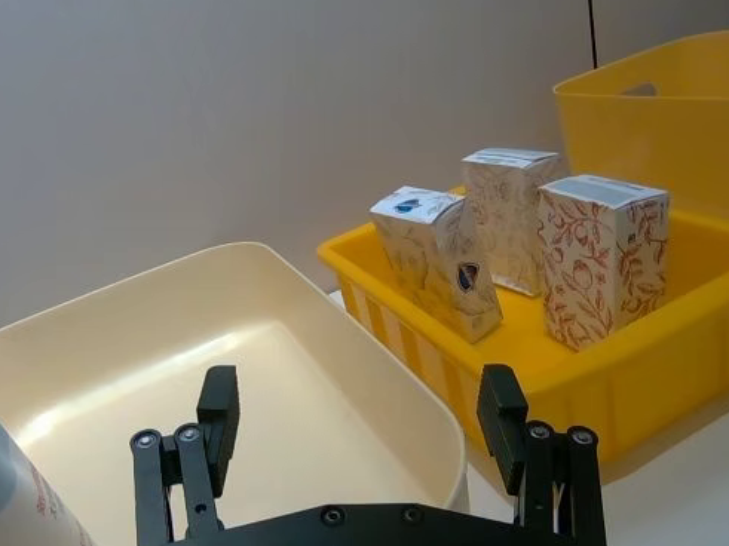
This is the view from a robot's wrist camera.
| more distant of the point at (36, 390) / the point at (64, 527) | point at (36, 390) |
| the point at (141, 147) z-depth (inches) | 16.9 |
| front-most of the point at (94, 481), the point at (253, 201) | point at (94, 481) |
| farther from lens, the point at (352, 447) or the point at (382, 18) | point at (382, 18) |
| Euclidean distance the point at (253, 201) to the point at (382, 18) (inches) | 7.2 |
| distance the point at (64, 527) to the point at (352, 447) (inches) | 6.4 |
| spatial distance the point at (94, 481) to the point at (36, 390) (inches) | 4.4 |
